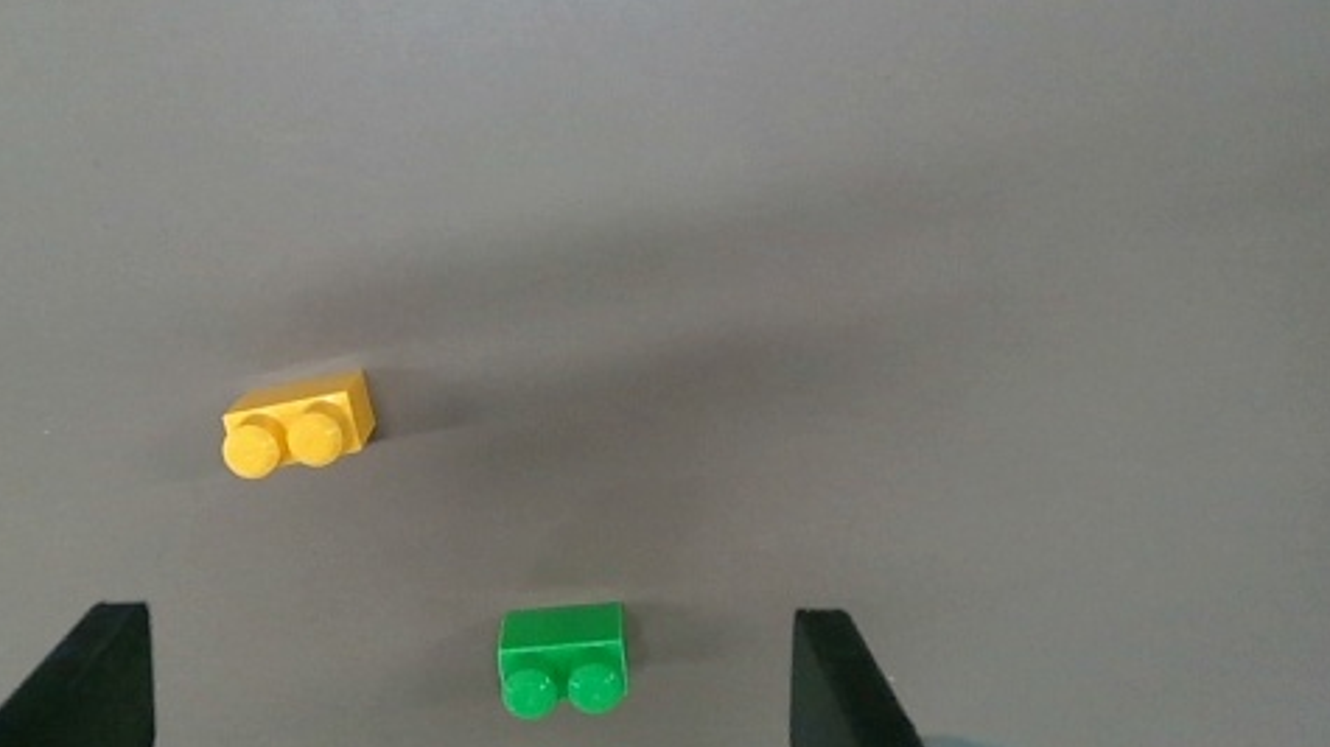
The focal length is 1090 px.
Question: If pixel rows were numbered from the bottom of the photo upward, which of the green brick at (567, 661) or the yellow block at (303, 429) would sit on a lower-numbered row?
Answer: the green brick

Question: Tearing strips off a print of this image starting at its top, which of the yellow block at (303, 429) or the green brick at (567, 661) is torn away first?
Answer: the yellow block

